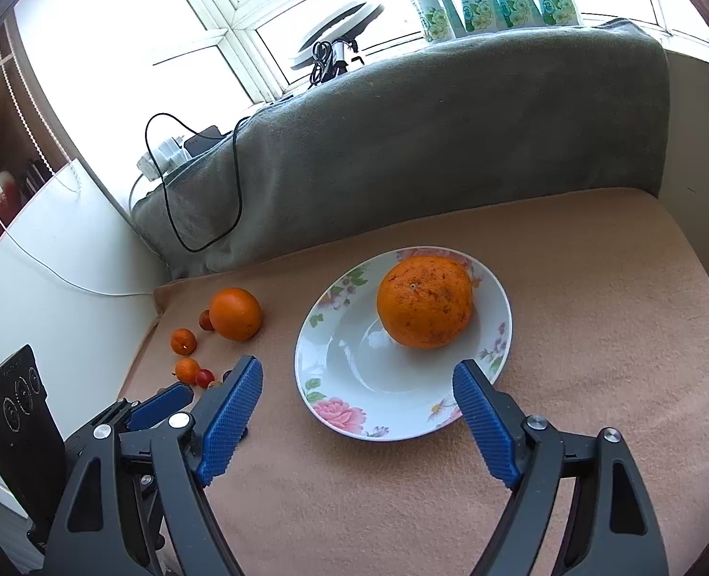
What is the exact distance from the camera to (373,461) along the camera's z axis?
185 mm

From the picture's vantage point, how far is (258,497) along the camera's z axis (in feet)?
0.637

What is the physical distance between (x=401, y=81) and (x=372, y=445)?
295 mm

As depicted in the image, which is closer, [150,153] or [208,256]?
[150,153]

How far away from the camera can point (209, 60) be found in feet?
2.255

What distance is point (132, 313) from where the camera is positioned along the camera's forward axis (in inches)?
18.13

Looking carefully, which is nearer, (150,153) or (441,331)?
(441,331)

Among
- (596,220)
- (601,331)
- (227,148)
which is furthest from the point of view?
(227,148)

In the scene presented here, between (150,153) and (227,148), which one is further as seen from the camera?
(150,153)

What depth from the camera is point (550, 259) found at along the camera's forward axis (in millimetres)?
219

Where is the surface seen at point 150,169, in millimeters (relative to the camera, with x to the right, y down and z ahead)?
(-330, -191, 360)

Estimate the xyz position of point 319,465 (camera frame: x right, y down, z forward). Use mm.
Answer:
(-28, 139, 199)

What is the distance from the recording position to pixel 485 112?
20.7 centimetres

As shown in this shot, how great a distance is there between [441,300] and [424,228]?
13.8cm

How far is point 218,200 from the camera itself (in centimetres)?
34.5

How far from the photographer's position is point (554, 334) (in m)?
0.183

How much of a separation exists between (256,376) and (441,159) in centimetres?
24.9

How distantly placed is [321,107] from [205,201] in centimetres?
20.9

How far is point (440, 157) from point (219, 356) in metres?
0.350

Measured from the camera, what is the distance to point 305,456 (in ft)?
0.684

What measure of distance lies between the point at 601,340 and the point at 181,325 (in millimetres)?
569

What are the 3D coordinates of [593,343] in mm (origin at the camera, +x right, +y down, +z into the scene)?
(175, 41, 160)

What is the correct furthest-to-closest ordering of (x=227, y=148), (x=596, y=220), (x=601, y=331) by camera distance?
(x=227, y=148) → (x=596, y=220) → (x=601, y=331)
